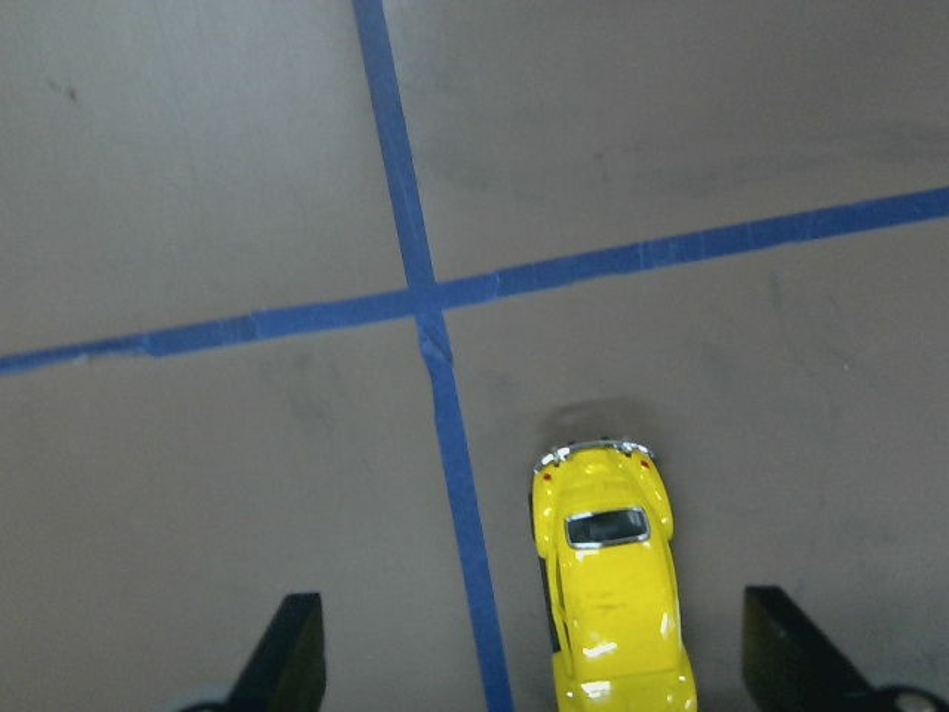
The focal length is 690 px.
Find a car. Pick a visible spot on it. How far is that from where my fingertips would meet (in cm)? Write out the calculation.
Where the fingertips would meet: at (529, 609), depth ≈ 16.0 cm
Car: at (601, 512), depth ≈ 22.6 cm
Forward = object depth - fingertip depth = 22.6 - 16.0 = 6.6 cm
Right of the fingertips ≈ 2.8 cm
Down from the fingertips ≈ -0.7 cm
Total distance = √(forward² + right² + down²) = √(6.6² + 2.8² + (-0.7)²) = 7.2 cm
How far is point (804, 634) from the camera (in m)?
0.123
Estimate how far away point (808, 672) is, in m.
0.116
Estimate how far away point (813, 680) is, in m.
0.114
